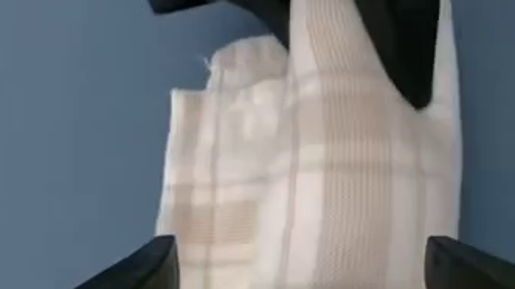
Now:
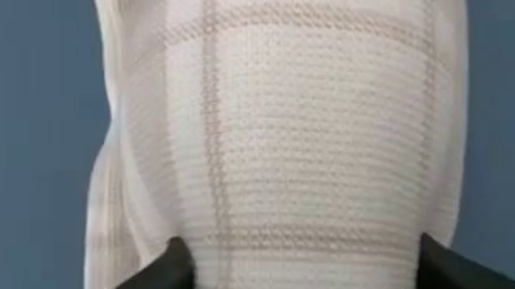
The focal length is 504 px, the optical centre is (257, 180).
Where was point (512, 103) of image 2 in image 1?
out of view
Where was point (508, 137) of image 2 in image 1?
out of view
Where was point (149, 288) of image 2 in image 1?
on the gripper
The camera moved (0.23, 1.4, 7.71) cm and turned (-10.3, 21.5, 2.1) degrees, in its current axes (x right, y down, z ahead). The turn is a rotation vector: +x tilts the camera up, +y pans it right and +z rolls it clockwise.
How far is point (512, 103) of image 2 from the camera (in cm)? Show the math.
Same point in image 1: out of view, so can't triangulate
Estimated depth ≈ 14.2 cm
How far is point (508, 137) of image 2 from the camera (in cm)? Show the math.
Same point in image 1: out of view, so can't triangulate
Estimated depth ≈ 14.0 cm
